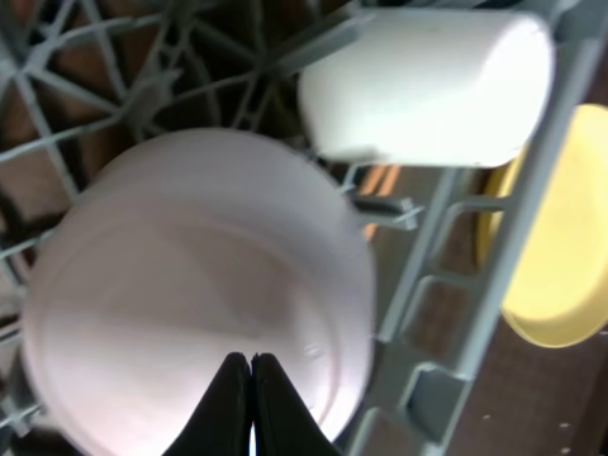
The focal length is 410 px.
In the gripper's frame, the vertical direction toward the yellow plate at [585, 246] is down.
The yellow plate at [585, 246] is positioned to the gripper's right.
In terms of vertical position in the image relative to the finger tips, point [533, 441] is further down.
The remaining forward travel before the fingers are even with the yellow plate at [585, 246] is 236 millimetres.
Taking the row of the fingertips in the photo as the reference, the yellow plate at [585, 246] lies above it.
